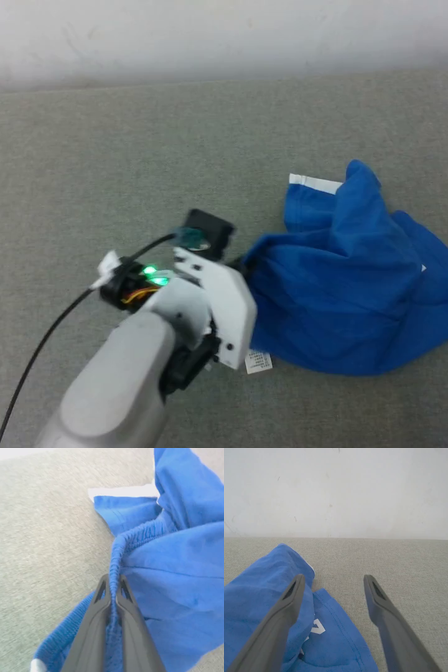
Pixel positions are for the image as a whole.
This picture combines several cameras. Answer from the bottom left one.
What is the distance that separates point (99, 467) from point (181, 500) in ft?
0.58

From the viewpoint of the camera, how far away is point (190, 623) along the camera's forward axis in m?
0.12

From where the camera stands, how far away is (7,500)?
0.20 metres

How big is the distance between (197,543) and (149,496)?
0.12 metres

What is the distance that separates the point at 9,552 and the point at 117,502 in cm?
13.4

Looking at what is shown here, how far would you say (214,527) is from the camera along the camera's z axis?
11.2 cm

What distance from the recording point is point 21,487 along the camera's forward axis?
215 mm

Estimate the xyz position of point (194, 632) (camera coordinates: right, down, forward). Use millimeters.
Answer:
(67, 59, 127)

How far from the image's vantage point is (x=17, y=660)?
12.7 cm

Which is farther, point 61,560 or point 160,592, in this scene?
point 61,560

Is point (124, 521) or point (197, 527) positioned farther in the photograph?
point (124, 521)

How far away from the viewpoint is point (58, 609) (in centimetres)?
14.7

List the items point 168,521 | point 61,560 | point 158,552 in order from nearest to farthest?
1. point 158,552
2. point 168,521
3. point 61,560

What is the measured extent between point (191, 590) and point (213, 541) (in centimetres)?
4.1

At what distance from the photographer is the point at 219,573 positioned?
0.11 meters

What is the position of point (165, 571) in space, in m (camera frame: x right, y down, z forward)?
(0.037, 0.009, 0.112)

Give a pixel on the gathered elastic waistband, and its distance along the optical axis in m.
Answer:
(136,537), 0.122 m

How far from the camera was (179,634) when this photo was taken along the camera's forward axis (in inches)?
4.99
